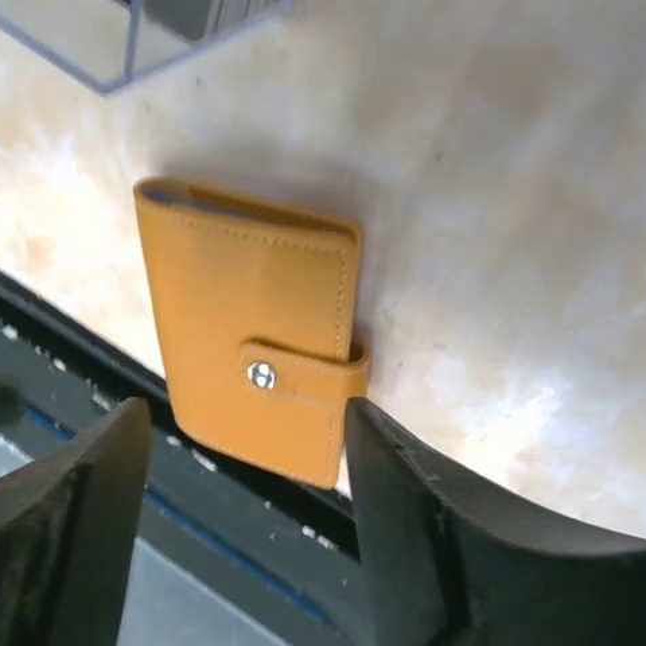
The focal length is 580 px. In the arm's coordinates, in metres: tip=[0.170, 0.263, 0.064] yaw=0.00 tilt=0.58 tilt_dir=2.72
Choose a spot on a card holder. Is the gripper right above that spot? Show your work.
Card holder: pixel (250, 259)
Spot straight below the gripper: (309, 333)
Gap right in the image ≈ -0.020 m
Gap up in the image ≈ 0.020 m
Image right, in the arm's axes = (cos(yaw), sin(yaw)) = (cos(0.00), sin(0.00)) = (1.000, 0.000)
Image up, in the arm's axes = (-sin(yaw), cos(yaw)) = (0.000, 1.000)
Move = gap right × image right + gap up × image up = -0.020 × (1.000, 0.000) + 0.020 × (0.000, 1.000) = (-0.020, 0.020) m
Target = tip + move = (0.170, 0.263) + (-0.020, 0.020) = (0.150, 0.283) m
Length of the move = √((-0.020)² + 0.020²) = 0.028 m
Lined up (within 0.02 m)? 0.028 ≥ 0.02, so no
